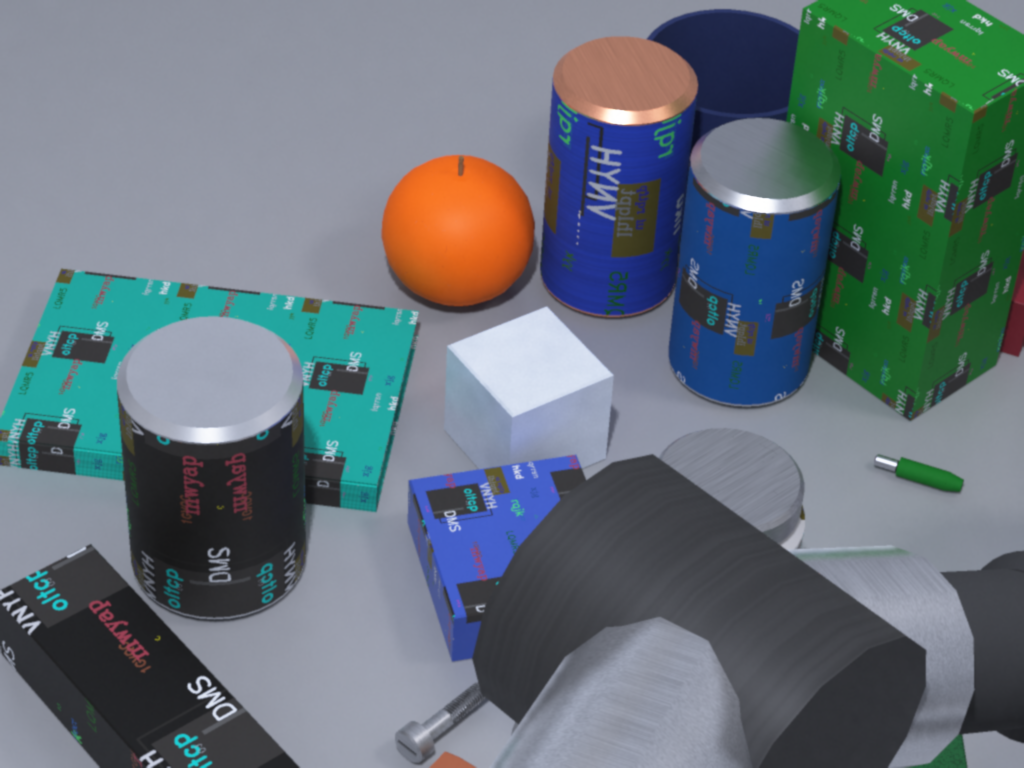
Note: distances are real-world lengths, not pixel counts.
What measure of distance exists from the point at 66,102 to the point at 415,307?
0.788 feet

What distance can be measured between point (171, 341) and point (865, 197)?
31.7 cm

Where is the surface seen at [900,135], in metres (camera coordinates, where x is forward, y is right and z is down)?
(1.093, 0.166, -0.106)

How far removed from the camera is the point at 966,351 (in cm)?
117.2

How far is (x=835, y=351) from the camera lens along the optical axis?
46.90 inches

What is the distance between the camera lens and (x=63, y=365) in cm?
115.1

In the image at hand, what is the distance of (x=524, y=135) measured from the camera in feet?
4.329

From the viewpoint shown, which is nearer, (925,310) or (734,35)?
(925,310)

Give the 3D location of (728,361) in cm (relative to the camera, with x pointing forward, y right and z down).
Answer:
(115.2, 9.8, -1.0)

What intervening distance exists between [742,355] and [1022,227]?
0.138m

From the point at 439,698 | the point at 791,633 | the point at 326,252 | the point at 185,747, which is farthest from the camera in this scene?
the point at 326,252

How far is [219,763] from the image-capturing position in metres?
0.961

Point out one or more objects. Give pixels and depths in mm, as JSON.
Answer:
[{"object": "block", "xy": [527, 394], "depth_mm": 1097}]

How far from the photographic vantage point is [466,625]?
1040 millimetres

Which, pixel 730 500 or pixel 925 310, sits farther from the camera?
pixel 925 310

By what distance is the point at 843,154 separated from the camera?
112.6 centimetres

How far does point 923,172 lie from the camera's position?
1.092m

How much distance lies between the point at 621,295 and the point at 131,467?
0.926ft
